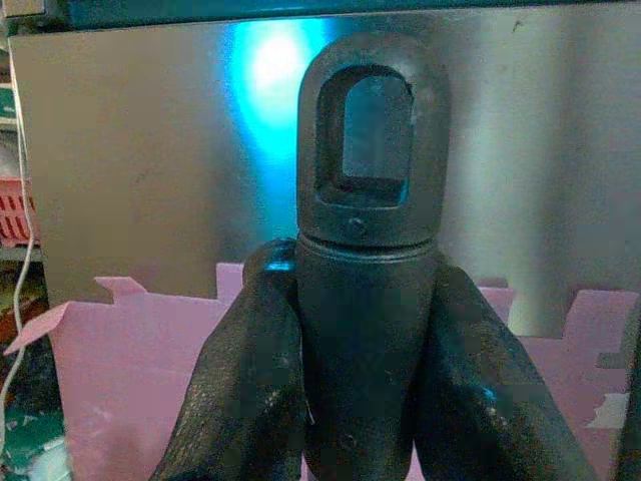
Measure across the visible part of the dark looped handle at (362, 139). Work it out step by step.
Real span ≈ 2.3 cm
Edges: (297, 137), (447, 142)
Span in the image = sqrt((447 - 297)^2 + (142 - 137)^2) = 150 px
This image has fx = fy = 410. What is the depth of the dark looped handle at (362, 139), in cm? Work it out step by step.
Depth = focal length * real span / span in the image = 410 * 2.3 / 150 = 6.3 cm
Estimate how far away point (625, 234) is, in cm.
29.4
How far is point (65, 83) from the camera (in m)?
0.34
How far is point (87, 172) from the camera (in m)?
0.36
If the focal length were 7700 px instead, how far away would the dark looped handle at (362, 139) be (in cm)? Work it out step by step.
Depth = focal length * real span / span in the image = 7700 * 2.3 / 150 = 118.1 cm
